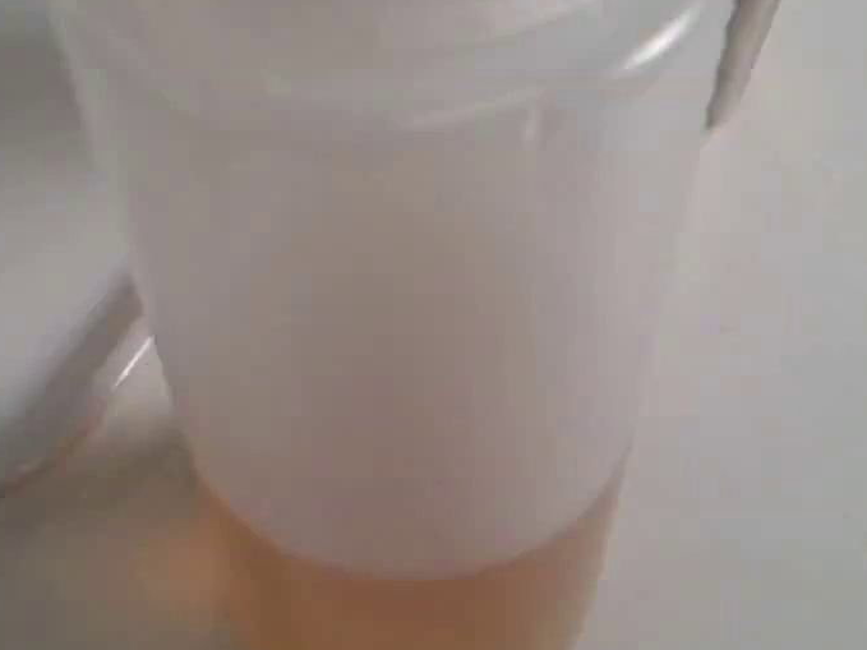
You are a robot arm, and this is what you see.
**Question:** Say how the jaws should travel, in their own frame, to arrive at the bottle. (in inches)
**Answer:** left: 0.1 inches, then up: 2.1 inches, then back: 0.2 inches

